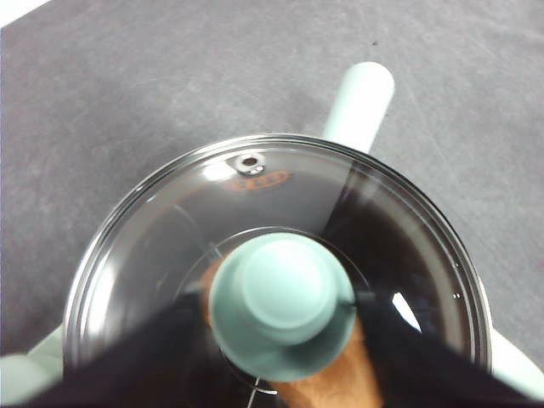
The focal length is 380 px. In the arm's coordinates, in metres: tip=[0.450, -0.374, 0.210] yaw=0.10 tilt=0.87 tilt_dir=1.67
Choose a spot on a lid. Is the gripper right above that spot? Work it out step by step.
Lid: at (233, 191)
Going straight down, the gripper lands at: (281, 297)
Offset right in the image ≈ -0.022 m
Offset up in the image ≈ 0.060 m
Image right, in the arm's axes = (cos(yaw), sin(yaw)) = (cos(0.10), sin(0.10)) = (0.995, 0.100)
Image up, in the arm's axes = (-sin(yaw), cos(yaw)) = (-0.100, 0.995)
Move = offset right × image right + offset up × image up = -0.022 × (0.995, 0.100) + 0.060 × (-0.100, 0.995) = (-0.028, 0.057) m
Goal = tip + move = (0.450, -0.374) + (-0.028, 0.057) = (0.422, -0.317) m
Distance to move = √((-0.028)² + 0.057²) = 0.064 m
Lined up (within 0.02 m)? 0.064 ≥ 0.02, so no
